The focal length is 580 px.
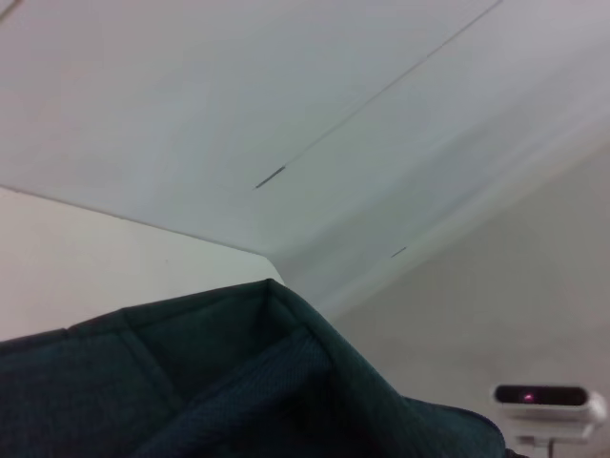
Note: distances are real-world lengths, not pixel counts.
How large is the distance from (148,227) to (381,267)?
0.774 meters

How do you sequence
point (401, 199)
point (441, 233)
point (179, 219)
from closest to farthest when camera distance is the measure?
point (179, 219), point (401, 199), point (441, 233)

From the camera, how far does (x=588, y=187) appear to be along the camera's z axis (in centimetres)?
139.0

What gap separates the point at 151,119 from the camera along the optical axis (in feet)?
1.529

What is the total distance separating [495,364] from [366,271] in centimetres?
42.3

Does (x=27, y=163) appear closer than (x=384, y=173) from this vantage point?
Yes

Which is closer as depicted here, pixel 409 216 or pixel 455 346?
pixel 409 216

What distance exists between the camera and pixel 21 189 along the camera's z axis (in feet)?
1.520

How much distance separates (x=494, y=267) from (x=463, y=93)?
31.81 inches

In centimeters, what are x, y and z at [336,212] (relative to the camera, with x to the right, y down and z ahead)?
(5.7, -2.9, 87.1)

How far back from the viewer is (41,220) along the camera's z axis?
0.466 m

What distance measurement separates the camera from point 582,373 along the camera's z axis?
136.8 cm

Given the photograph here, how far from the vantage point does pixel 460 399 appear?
4.653 ft

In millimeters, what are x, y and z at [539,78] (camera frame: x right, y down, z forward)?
(329, -209, 801)

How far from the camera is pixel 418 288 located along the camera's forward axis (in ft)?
4.833

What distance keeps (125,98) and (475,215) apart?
1.046 meters

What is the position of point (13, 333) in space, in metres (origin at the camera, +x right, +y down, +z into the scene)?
(-0.179, 0.064, 0.368)

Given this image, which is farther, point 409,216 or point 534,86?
point 409,216

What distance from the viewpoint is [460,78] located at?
677 millimetres

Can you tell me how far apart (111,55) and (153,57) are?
3.1 cm

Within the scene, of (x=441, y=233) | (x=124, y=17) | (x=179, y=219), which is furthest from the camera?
(x=441, y=233)

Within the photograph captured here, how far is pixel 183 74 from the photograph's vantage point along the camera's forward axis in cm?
43.9

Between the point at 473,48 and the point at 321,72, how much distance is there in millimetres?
202
